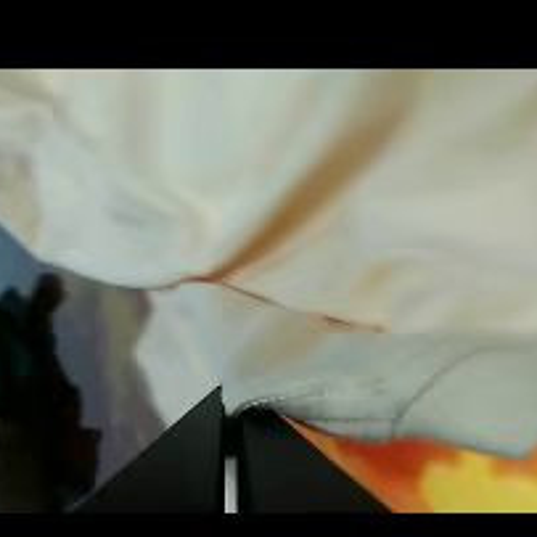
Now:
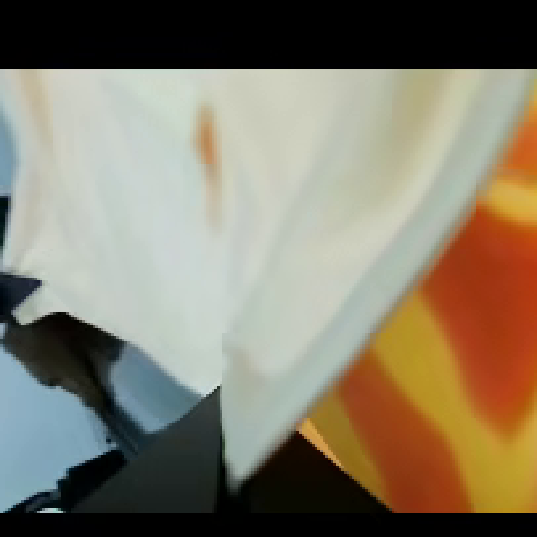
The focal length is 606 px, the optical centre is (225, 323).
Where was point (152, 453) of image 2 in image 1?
on the gripper
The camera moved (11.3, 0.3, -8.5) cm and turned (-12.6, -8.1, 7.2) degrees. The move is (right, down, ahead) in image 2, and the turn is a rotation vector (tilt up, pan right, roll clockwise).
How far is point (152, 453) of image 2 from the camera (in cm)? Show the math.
Match in image 1: it moves with the camera, so can't triangulate
Depth ≈ 16.8 cm
